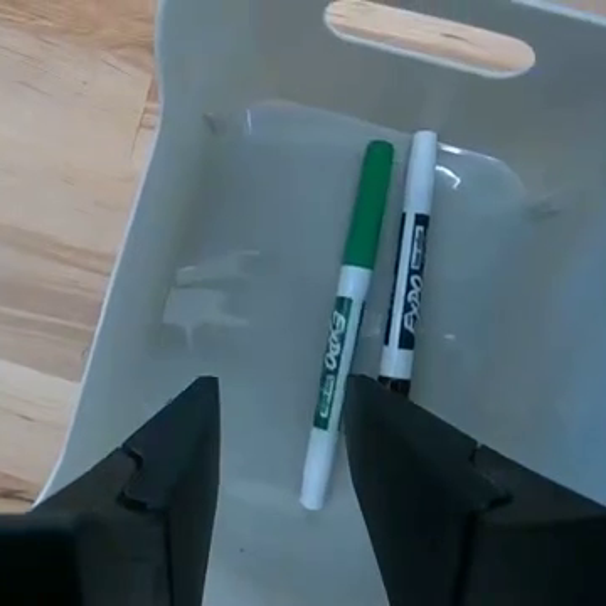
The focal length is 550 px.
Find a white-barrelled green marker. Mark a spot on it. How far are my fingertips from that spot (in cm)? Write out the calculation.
Where the fingertips would meet: at (289, 397), depth ≈ 10.9 cm
White-barrelled green marker: at (366, 226), depth ≈ 20.0 cm
Forward = object depth - fingertip depth = 20.0 - 10.9 = 9.1 cm
Right of the fingertips ≈ 3.7 cm
Down from the fingertips ≈ -4.7 cm
Straight-line distance = √(forward² + right² + down²) = √(9.1² + 3.7² + (-4.7)²) = 10.9 cm
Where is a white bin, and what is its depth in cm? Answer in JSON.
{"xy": [583, 140], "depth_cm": 16.6}
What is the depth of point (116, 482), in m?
0.06
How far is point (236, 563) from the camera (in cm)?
20.8
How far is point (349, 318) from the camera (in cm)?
20.1
